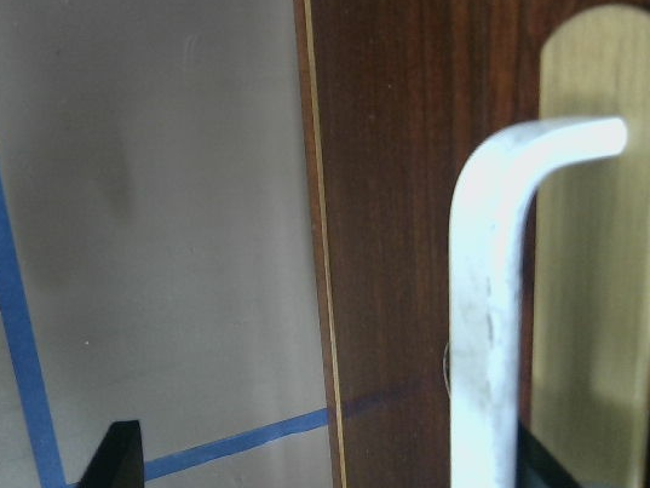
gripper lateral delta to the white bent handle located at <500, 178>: Right: 31 mm
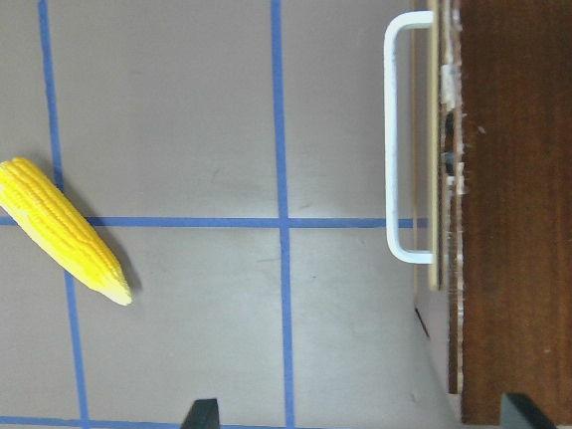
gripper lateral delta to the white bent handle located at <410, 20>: Right: 44 mm
